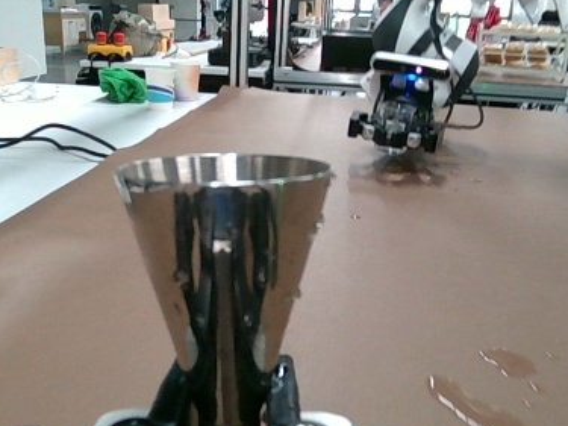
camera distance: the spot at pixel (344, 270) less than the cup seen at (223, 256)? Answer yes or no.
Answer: No
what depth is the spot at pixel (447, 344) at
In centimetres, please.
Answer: 41 cm
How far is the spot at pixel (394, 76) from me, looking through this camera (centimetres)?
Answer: 82 cm
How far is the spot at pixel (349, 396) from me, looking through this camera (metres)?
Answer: 0.35 m
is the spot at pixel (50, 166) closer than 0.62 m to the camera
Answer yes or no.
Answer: No
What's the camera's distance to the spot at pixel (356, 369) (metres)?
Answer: 0.37 m
